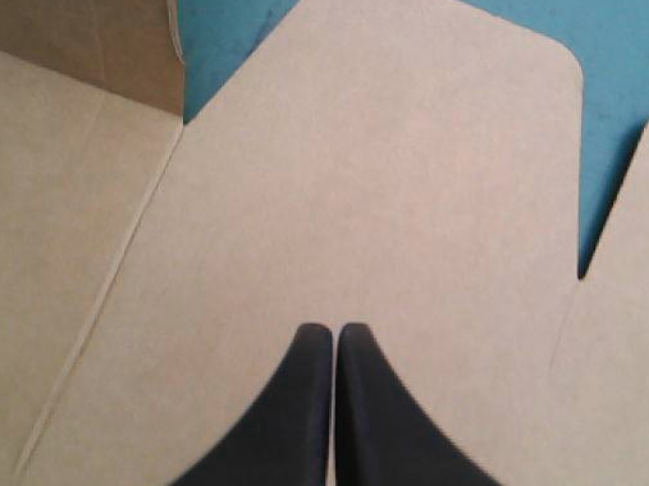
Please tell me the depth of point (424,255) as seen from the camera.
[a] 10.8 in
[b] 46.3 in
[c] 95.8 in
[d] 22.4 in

a

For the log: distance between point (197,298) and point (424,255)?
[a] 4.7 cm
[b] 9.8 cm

b

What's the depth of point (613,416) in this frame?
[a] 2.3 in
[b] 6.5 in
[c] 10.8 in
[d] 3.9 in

c

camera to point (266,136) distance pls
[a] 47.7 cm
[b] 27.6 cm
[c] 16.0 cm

b

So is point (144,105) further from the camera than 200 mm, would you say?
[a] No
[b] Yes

b

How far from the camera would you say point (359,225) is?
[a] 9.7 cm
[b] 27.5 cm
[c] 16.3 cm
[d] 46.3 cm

b

